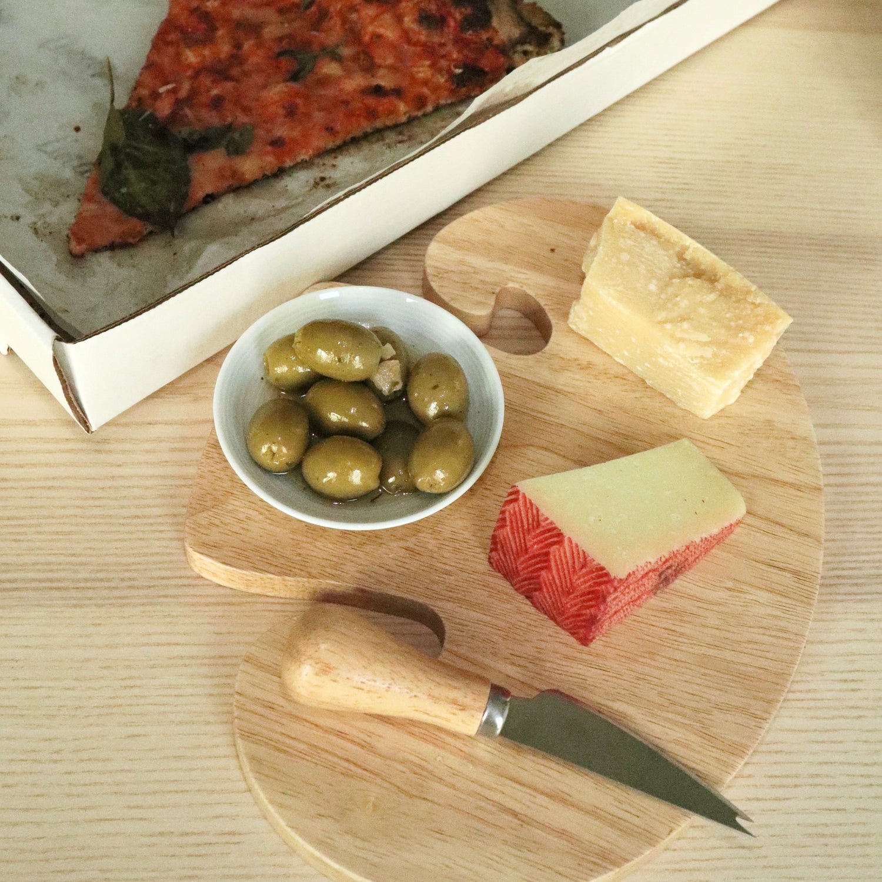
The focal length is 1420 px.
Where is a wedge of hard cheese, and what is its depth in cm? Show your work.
Location: (611, 534)
Edges: (505, 576), (731, 486)
Apparent size = √((731 - 505)² + (576 - 486)²) = 243 px
True size ≈ 7.4 cm
Distance from the camera = focal length · true size / apparent size = 1420 · 7.4 / 243 = 43.2 cm
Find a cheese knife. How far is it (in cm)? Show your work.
Location: (475, 707)
Edges: (289, 640), (747, 819)
Apparent size = √((747 - 289)² + (819 - 640)²) = 492 px
True size ≈ 14.3 cm
Distance from the camera = focal length · true size / apparent size = 1420 · 14.3 / 492 = 41.3 cm
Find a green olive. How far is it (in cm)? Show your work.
Location: (338, 349)
Edges: (294, 338), (379, 359)
Apparent size = √((379 - 294)² + (359 - 338)²) = 88 px
True size ≈ 2.8 cm
Distance from the camera = focal length · true size / apparent size = 1420 · 2.8 / 88 = 45.2 cm
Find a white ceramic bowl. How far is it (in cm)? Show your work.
Location: (418, 338)
Edges: (214, 426), (497, 373)
Apparent size = √((497 - 214)² + (426 - 373)²) = 288 px
True size ≈ 9.6 cm
Distance from the camera = focal length · true size / apparent size = 1420 · 9.6 / 288 = 47.3 cm
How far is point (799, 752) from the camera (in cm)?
44.2
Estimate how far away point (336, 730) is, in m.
0.420
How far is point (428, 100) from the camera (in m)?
0.588
